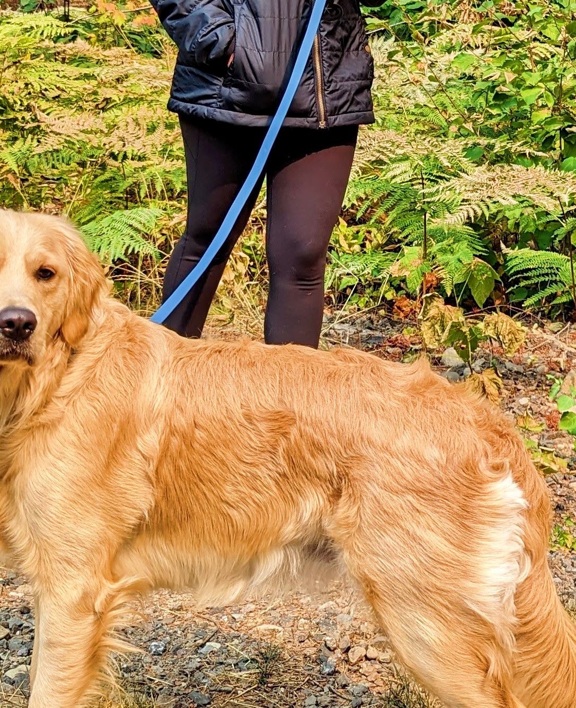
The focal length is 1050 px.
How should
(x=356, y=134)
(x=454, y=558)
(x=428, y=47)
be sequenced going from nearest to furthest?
(x=454, y=558) < (x=356, y=134) < (x=428, y=47)

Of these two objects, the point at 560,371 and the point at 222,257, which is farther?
the point at 560,371

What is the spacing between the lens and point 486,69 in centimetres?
636

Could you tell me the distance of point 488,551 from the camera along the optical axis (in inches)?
111

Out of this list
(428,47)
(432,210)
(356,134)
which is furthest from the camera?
(428,47)

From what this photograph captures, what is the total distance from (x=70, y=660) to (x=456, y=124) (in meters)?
4.70

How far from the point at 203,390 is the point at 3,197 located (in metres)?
4.08

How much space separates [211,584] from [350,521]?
0.59 meters

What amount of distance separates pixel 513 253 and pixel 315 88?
2196mm

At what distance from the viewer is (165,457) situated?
10.0 ft

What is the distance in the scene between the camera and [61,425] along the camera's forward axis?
2961 millimetres

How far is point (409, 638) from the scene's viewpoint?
9.44ft

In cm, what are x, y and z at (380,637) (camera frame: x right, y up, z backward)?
(36, -110, -404)

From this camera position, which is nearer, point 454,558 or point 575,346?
point 454,558

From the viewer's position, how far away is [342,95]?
389 centimetres

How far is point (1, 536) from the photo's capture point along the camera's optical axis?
10.1 ft

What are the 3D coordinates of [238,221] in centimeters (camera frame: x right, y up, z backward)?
(-19, 51, -411)

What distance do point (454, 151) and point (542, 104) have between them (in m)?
0.64

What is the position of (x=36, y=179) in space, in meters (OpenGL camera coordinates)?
(-1.61, 1.12, -6.77)

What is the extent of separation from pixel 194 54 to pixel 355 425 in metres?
1.64

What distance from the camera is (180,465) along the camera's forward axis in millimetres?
3058

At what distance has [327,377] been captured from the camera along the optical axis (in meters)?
3.00
